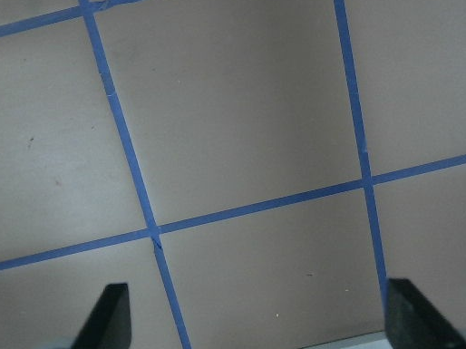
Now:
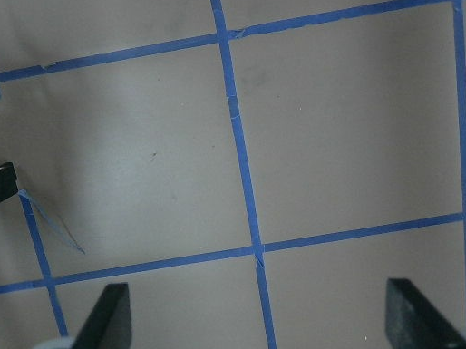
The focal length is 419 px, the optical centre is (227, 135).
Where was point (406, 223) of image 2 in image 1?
[304, 194]
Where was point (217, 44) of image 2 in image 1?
[81, 18]
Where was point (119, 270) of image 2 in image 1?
[12, 263]
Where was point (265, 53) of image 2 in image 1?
[133, 23]
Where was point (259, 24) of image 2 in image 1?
out of view
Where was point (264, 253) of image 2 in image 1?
[161, 235]
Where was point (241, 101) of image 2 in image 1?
[115, 78]
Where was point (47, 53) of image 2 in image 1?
out of view
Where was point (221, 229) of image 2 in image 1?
[112, 214]
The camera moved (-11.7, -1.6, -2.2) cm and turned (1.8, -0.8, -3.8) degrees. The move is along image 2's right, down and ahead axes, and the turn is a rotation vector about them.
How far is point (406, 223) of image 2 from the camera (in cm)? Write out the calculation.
In image 1: (304, 194)
Lens distortion: small
With the camera's turn undone = (304, 194) rotated by (-1.8, 0.8, 3.8) degrees = (306, 213)
Disparity in x = 306 - 406 = -100 px
Pixels from centre = 306 - 227 = 79 px
Depth = (focal length × move right - pixels from centre × move ahead) / disparity = (419 × (-11.7) - 79 × (-2.2)) / (-100) = (-4902.3 - (-173.8)) / (-100) = -4728.5 / (-100) = 47.3 cm
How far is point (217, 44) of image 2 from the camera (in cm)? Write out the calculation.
In image 1: (81, 18)
Lens distortion: small
With the camera's turn undone = (81, 18) rotated by (-1.8, 0.8, 3.8) degrees = (96, 23)
Disparity in x = 96 - 217 = -121 px
Pixels from centre = 96 - 227 = -131 px
Depth = (focal length × move right - pixels from centre × move ahead) / disparity = (419 × (-11.7) - (-131) × (-2.2)) / (-121) = (-4902.3 - 288.2) / (-121) = -5190.5 / (-121) = 42.9 cm
